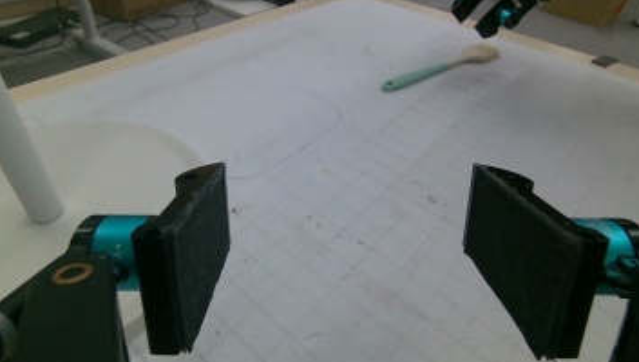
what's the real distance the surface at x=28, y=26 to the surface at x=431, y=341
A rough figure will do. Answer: ~240 centimeters
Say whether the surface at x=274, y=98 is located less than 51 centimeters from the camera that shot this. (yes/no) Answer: yes
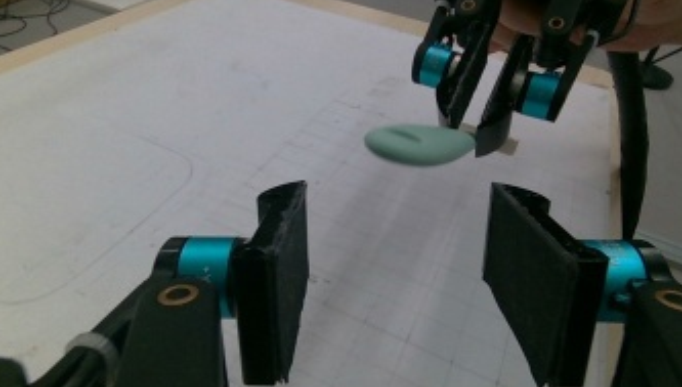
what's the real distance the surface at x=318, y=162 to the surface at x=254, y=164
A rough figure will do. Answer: ~5 centimeters
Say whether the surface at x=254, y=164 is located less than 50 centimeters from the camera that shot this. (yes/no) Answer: yes
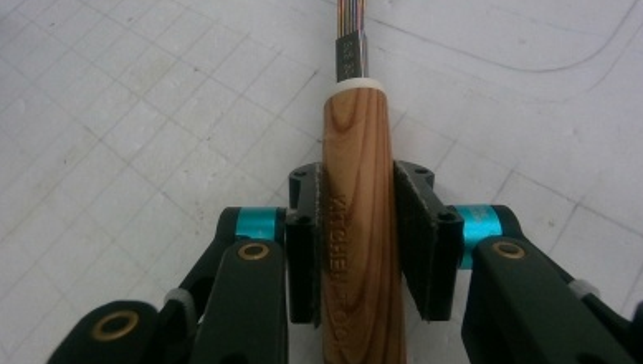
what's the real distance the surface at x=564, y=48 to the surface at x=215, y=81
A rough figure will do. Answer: ~13 centimeters
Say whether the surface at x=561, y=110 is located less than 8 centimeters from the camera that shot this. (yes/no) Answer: no
